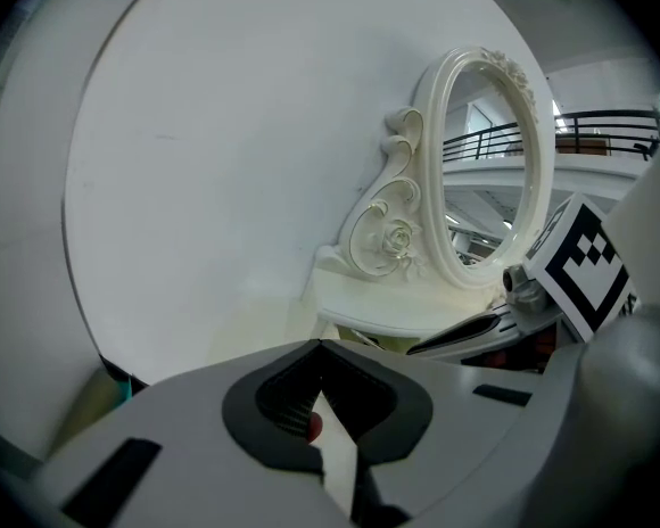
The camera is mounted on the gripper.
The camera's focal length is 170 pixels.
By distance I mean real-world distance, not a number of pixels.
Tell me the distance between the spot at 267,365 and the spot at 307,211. ~10.4 inches
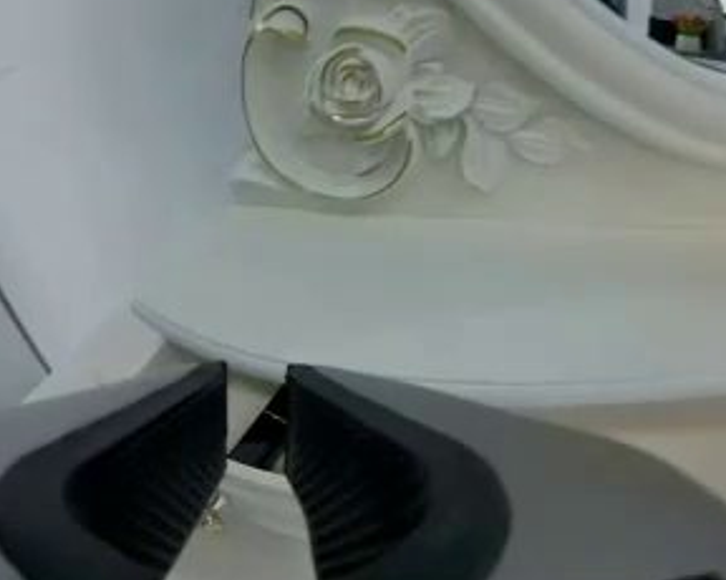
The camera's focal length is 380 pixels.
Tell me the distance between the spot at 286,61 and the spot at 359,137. ~2.7 inches
